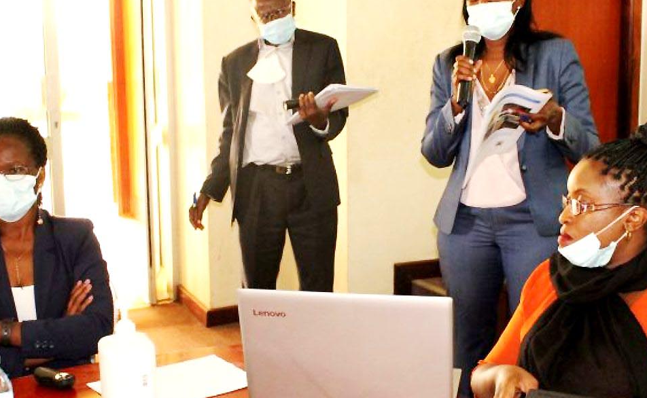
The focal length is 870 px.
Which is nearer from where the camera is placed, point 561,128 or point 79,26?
point 561,128

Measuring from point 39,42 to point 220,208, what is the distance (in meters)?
1.21

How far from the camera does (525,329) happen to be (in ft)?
5.61

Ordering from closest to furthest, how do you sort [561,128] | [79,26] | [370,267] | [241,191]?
1. [561,128]
2. [241,191]
3. [370,267]
4. [79,26]

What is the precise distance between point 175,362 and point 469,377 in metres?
1.01

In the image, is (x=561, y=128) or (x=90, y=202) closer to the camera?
(x=561, y=128)

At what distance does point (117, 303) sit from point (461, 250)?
3.15 feet

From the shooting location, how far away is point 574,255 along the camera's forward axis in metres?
1.58

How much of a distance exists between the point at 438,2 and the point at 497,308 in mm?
1739

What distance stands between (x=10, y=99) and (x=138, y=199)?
128cm

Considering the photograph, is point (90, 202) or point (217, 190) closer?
point (217, 190)

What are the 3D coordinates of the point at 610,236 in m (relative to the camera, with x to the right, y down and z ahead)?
(0.52, 0.07, 1.57)

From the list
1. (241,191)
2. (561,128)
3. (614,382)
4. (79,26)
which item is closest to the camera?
(614,382)

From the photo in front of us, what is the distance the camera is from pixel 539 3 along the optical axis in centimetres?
424

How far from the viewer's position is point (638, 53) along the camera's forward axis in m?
5.08

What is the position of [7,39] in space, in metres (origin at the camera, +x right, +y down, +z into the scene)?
(-1.52, -0.77, 4.21)

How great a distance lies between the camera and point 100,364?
5.11ft

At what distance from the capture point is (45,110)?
434 centimetres

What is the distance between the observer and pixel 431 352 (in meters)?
1.46

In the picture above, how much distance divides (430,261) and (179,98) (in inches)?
63.7

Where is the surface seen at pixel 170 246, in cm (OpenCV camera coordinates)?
(-84, 26, 475)

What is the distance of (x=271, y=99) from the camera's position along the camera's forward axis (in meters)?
3.09

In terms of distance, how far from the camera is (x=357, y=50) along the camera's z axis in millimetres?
3671
